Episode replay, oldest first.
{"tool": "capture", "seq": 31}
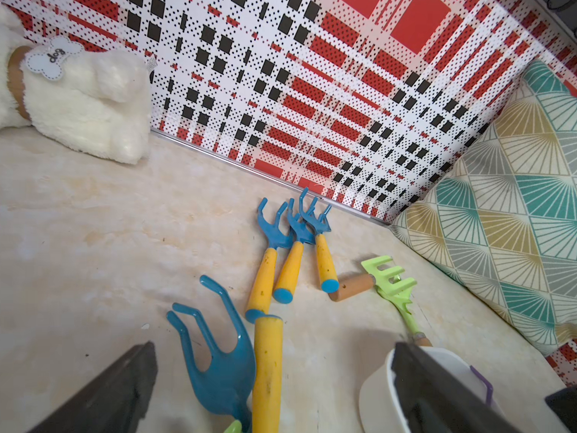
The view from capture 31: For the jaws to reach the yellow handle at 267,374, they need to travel 0.4 cm left, 10.8 cm down and 6.3 cm forward.
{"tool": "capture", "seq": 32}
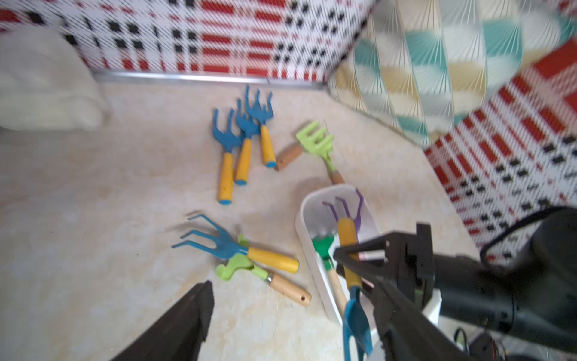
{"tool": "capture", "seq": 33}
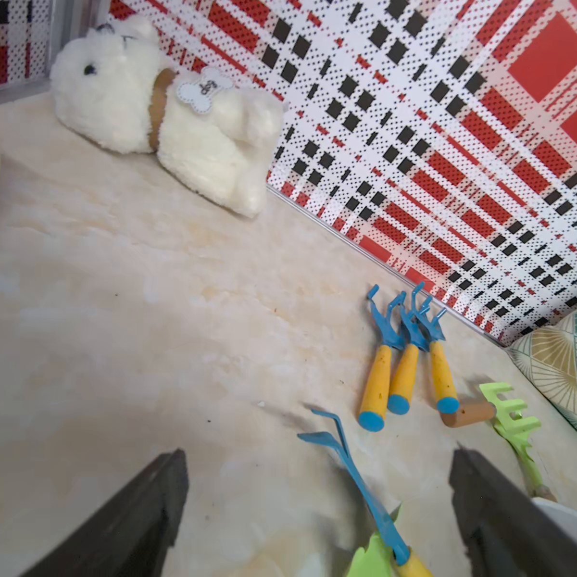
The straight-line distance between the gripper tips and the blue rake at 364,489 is 18.0 cm.
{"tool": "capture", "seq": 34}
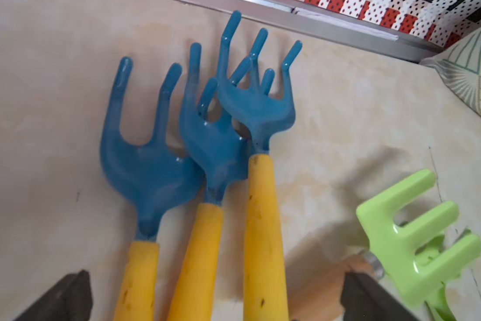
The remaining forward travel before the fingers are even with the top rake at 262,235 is 6.8 cm.
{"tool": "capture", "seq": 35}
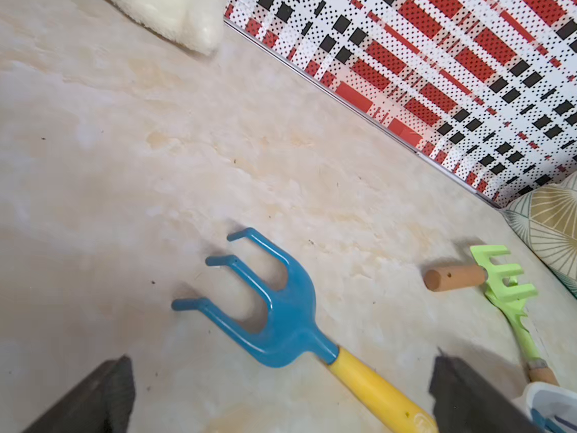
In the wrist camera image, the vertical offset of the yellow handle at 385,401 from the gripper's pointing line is 14.8 cm down.
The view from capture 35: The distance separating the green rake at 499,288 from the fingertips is 42.0 cm.
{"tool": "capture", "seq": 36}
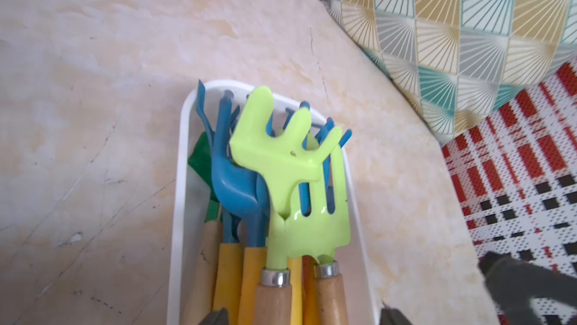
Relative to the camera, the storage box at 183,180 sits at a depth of 15.9 cm.
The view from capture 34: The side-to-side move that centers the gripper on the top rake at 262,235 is 3.0 cm right.
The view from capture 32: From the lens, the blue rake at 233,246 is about 35.2 cm away.
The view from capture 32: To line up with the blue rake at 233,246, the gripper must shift left.
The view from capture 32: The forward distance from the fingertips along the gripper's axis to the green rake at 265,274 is 19.1 cm.
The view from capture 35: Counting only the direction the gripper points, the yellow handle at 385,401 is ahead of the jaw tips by 8.7 cm.
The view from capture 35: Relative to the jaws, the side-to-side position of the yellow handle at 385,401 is 7.4 cm right.
